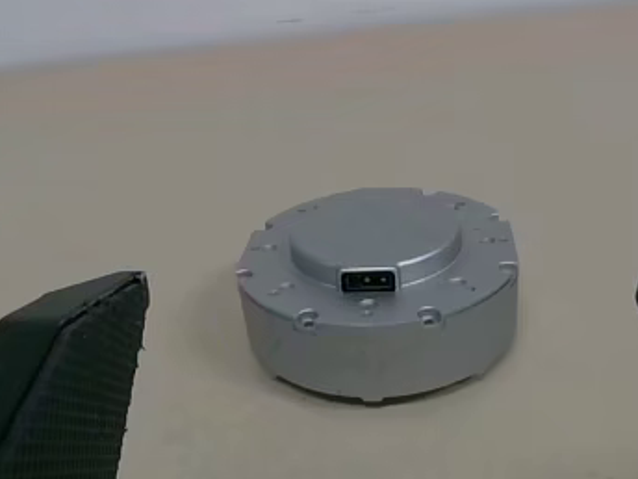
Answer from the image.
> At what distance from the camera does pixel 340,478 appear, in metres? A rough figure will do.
Approximately 0.19 metres
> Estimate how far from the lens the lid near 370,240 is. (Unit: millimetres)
Approximately 220 millimetres
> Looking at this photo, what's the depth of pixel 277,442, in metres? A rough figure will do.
Approximately 0.20 metres
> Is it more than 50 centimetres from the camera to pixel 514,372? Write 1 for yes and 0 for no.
0
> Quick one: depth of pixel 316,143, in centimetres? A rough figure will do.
Approximately 39 centimetres
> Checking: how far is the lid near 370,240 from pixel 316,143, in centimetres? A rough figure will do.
Approximately 18 centimetres
